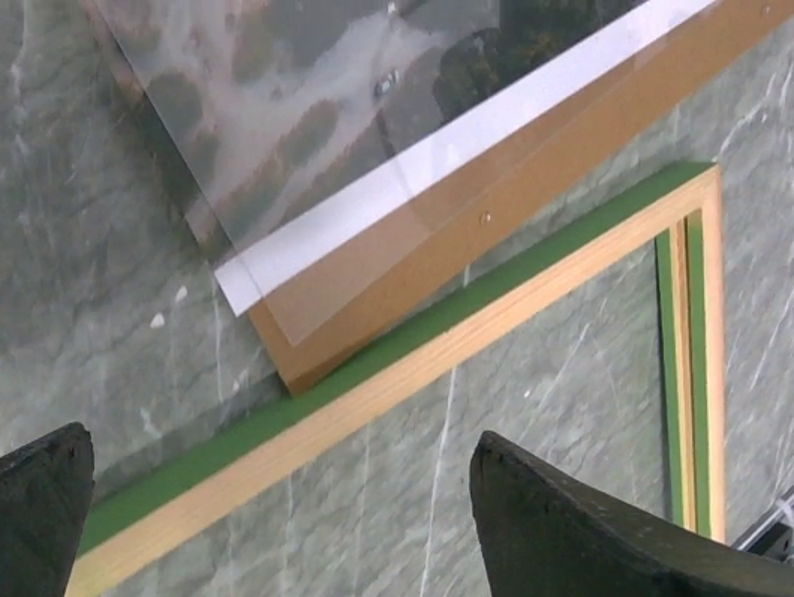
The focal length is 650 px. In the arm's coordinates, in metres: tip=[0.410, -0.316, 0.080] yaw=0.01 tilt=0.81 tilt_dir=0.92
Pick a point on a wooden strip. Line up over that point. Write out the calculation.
Wooden strip: pixel (226, 471)
Going straight down, the gripper lands at: (177, 371)
Gap right in the image: about 0.008 m
Gap up in the image: about -0.028 m
Image right, in the arm's axes = (cos(yaw), sin(yaw)) = (cos(0.01), sin(0.01)) = (1.000, 0.010)
Image up, in the arm's axes = (-sin(yaw), cos(yaw)) = (-0.010, 1.000)
Move = gap right * image right + gap up * image up = 0.008 * (1.000, 0.010) + (-0.028) * (-0.010, 1.000) = (0.008, -0.028) m
Target = tip + move = (0.410, -0.316) + (0.008, -0.028) = (0.418, -0.344) m
Length of the move = sqrt(0.008^2 + (-0.028)^2) = 0.029 m
Lined up before moving (within 0.02 m)? 0.029 >= 0.02, so no
